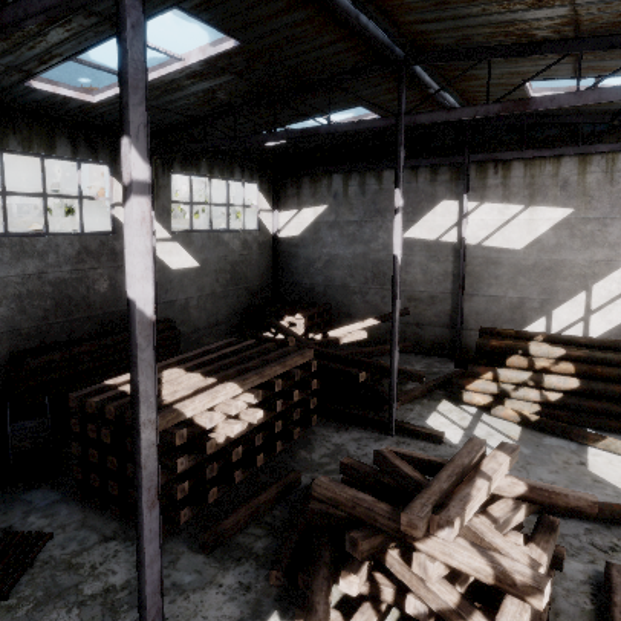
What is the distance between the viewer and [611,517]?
9.06 m

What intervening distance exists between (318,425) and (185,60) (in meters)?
9.05

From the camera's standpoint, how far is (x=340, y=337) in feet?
54.1

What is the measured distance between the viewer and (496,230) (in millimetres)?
18027

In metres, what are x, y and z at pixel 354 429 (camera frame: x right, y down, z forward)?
(1.00, 2.92, 12.59)

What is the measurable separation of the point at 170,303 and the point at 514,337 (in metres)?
10.6

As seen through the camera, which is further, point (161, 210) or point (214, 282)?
point (214, 282)

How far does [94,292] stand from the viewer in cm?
1336

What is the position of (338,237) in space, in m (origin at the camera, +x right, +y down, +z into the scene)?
(1.07, -3.08, 20.67)

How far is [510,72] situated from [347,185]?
8.81 metres

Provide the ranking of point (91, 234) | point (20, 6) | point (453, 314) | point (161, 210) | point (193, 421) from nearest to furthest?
1. point (20, 6)
2. point (193, 421)
3. point (91, 234)
4. point (161, 210)
5. point (453, 314)

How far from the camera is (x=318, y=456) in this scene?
434 inches

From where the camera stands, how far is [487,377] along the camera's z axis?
14.2 meters

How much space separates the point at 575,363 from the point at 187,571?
10.9 m

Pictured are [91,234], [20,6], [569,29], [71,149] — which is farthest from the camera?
[91,234]

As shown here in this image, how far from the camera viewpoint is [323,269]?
69.6 ft

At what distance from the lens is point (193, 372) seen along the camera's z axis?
9.97m

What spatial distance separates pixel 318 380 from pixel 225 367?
347 cm

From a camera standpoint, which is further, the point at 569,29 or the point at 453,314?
the point at 453,314

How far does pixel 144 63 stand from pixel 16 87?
7597 mm

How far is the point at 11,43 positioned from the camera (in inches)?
303

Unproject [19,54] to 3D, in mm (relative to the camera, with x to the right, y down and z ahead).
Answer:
(-5340, -4703, 8122)

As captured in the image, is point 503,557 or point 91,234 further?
point 91,234
